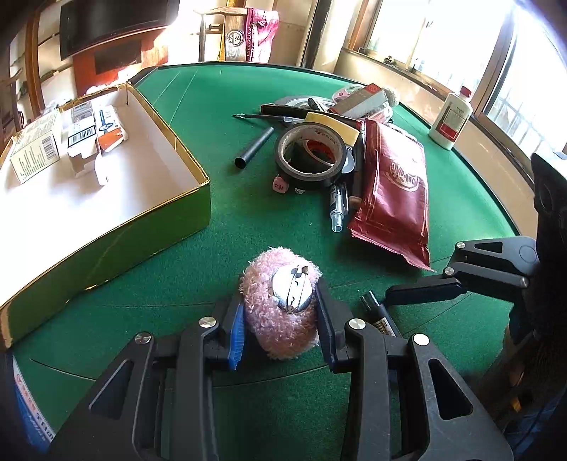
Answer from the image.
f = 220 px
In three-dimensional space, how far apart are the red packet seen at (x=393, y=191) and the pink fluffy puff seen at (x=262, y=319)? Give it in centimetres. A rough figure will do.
approx. 15 cm
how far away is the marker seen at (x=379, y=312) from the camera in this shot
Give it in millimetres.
approx. 126 mm
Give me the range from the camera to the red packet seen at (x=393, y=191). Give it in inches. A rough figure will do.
approx. 7 in
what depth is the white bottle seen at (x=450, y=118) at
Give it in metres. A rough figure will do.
approx. 0.36 m
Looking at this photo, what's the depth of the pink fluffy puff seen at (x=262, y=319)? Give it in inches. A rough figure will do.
approx. 4 in
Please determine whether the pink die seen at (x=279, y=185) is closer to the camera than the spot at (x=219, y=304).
no
